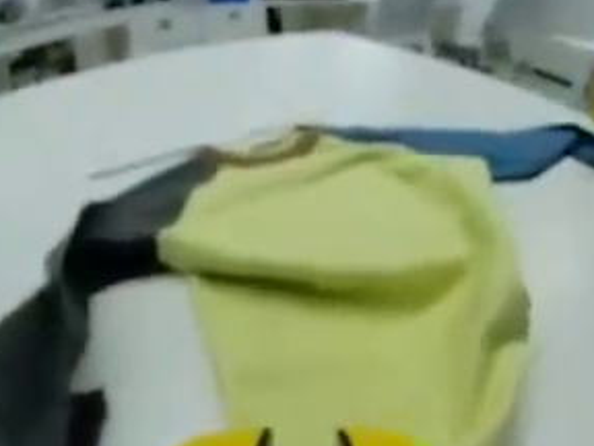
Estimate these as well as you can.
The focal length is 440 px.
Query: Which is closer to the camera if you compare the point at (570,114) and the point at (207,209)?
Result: the point at (207,209)
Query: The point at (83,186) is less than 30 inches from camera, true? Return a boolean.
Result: true
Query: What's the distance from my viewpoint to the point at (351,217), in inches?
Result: 12.8 inches
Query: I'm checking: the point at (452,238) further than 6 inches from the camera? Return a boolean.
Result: true
